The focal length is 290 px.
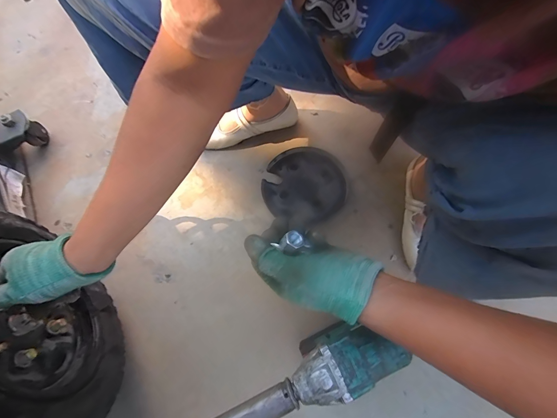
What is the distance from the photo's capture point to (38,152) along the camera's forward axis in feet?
2.393

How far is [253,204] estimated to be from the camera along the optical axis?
0.625 meters

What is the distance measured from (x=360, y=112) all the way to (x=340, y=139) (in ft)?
0.287

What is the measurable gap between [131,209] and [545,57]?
0.357 m

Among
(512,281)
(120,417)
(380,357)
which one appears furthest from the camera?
(120,417)

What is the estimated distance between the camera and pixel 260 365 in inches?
20.47

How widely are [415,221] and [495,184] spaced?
1.065 feet

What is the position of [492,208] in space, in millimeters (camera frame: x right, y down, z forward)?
(163, -1, 219)

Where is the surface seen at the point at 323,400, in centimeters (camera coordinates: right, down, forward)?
(4.5, 19.0, 28.6)

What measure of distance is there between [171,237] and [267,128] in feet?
1.066

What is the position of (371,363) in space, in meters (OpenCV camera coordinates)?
(0.093, 0.154, 0.288)

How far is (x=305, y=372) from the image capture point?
0.972ft

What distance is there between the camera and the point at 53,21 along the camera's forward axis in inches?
35.98

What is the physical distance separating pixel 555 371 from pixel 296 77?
450 millimetres

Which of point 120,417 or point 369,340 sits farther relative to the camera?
point 120,417

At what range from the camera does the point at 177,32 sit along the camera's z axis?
229mm

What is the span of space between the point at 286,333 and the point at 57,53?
102.8 cm

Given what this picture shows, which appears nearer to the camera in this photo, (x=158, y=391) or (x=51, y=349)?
(x=51, y=349)

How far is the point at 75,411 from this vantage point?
1.119 feet

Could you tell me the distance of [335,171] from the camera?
62.6 centimetres

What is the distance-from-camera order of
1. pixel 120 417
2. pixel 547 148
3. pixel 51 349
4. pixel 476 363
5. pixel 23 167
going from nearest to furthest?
pixel 547 148 → pixel 476 363 → pixel 51 349 → pixel 120 417 → pixel 23 167

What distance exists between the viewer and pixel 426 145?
0.347 m

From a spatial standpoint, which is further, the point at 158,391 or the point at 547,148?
the point at 158,391
